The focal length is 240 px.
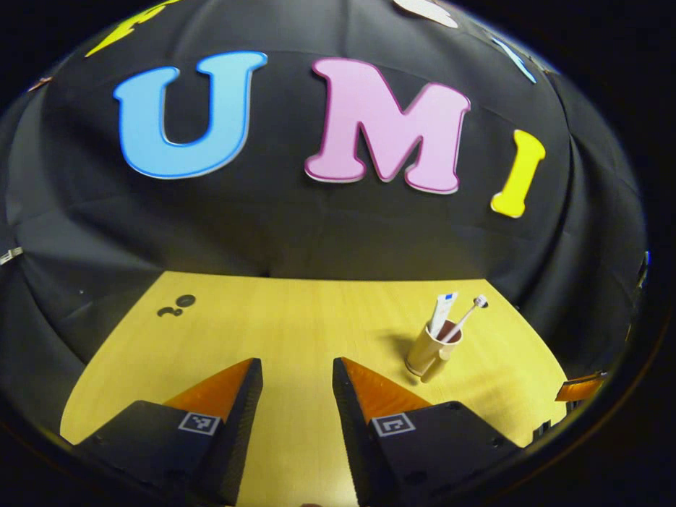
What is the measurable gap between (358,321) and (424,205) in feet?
1.088

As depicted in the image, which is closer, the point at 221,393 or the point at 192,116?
the point at 221,393

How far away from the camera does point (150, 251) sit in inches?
17.31

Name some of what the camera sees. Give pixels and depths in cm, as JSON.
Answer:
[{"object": "cup", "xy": [429, 348], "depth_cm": 34.0}, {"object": "desktop", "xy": [309, 334], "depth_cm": 44.3}, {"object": "toothpaste tube", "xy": [442, 309], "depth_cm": 33.2}]

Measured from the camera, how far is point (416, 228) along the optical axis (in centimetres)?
53.9

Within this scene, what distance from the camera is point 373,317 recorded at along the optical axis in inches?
20.35

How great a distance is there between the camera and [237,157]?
14.21 inches

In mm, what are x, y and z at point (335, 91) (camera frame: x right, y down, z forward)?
(12, -329, 320)

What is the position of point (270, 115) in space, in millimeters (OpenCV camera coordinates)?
(-106, -280, 329)

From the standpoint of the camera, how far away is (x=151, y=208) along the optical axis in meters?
0.373

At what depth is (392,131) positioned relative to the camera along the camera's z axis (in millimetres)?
383

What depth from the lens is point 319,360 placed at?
0.384 metres

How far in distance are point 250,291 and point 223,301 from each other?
0.077 m

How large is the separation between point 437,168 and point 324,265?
374 mm

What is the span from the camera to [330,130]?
0.366 meters

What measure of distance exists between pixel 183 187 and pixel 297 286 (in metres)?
0.386

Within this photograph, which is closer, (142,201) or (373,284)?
(142,201)

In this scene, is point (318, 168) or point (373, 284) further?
point (373, 284)
